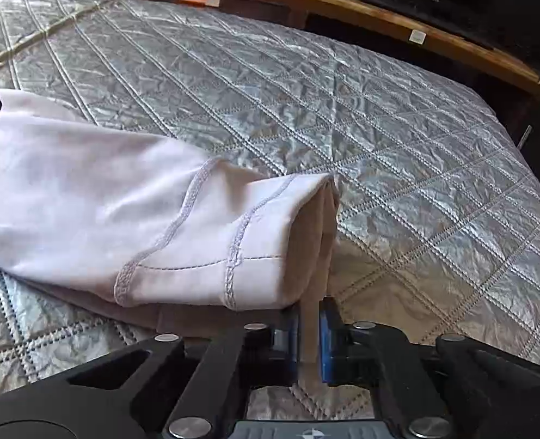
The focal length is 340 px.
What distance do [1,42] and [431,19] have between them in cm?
110.5

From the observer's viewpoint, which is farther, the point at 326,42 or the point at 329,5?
the point at 329,5

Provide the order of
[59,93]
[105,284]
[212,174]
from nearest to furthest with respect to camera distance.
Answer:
1. [105,284]
2. [212,174]
3. [59,93]

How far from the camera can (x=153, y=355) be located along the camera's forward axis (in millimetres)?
87

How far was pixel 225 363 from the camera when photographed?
0.279 feet

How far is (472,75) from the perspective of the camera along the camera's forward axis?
41.83 inches

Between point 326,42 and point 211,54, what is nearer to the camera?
point 211,54

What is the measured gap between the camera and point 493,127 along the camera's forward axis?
0.488 meters

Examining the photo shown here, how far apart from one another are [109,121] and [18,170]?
10.8 cm

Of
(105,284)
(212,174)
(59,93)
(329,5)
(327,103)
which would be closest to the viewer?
(105,284)

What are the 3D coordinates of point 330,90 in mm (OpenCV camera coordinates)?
(68, -149, 436)

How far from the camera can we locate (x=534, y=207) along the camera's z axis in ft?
1.151

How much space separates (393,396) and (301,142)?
286 millimetres

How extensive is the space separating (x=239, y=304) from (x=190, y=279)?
0.080 feet

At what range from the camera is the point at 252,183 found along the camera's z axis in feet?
0.704

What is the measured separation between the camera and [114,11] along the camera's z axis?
1.686ft

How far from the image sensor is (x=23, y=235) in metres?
0.184

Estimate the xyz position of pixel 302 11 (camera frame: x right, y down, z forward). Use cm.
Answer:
(7.6, -55.7, 95.8)

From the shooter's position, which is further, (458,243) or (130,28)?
(130,28)

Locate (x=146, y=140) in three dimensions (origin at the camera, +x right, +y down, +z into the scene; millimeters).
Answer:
(-76, -47, 230)

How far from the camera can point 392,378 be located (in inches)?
2.95

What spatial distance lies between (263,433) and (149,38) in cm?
49.3

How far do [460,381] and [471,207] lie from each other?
0.288 metres
